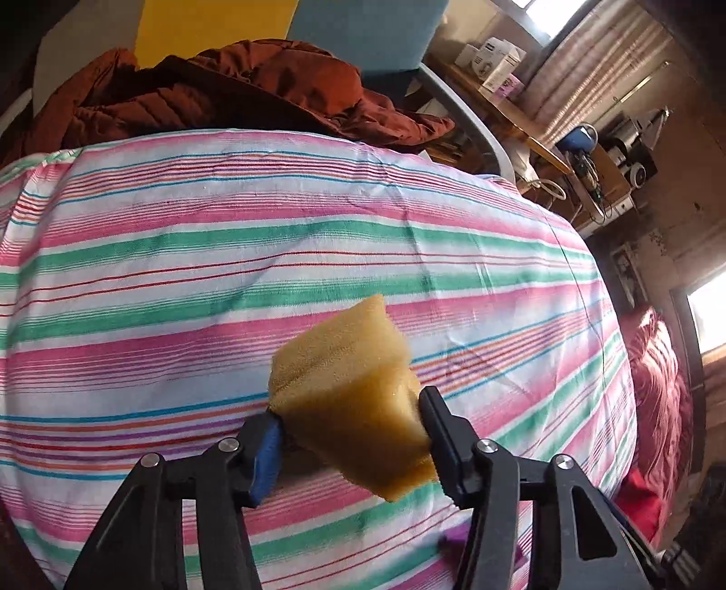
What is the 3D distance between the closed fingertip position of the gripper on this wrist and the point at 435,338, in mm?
80

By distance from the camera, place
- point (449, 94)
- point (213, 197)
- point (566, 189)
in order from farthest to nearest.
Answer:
point (566, 189), point (449, 94), point (213, 197)

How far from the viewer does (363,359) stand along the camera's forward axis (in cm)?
9.4

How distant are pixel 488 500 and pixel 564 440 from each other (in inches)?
9.92

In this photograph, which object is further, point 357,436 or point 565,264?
point 565,264

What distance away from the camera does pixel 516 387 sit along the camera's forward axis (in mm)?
203

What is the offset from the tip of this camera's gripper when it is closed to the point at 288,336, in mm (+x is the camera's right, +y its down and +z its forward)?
(-37, -24, 17)

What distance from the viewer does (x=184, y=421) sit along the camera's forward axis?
0.358 feet

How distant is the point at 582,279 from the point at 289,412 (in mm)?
499

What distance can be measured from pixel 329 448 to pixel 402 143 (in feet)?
1.242

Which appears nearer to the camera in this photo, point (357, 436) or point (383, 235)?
point (357, 436)

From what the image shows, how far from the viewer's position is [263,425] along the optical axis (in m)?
0.088

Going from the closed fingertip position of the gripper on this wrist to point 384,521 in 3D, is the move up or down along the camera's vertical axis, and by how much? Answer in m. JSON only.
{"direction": "down", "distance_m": 0.081}

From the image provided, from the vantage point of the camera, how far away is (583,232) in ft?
5.059

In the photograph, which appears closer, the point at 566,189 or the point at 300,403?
the point at 300,403

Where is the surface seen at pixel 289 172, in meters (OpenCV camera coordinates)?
(-0.052, -0.111, 0.189)

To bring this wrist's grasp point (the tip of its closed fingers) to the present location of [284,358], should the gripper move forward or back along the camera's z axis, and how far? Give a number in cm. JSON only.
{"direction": "back", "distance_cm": 2.1}

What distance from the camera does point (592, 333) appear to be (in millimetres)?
312

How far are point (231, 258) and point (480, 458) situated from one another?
0.155m

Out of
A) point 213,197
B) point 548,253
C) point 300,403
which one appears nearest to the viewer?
point 300,403

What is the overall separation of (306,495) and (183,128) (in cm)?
35.3

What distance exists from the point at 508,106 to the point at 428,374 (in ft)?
3.801

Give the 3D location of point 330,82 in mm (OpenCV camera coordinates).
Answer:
(-33, -293, 256)

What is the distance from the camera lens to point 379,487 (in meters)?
0.101

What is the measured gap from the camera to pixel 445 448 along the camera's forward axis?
0.260 feet

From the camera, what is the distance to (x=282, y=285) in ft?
0.507

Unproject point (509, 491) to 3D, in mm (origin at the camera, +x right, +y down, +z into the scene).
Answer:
(40, 45, 54)
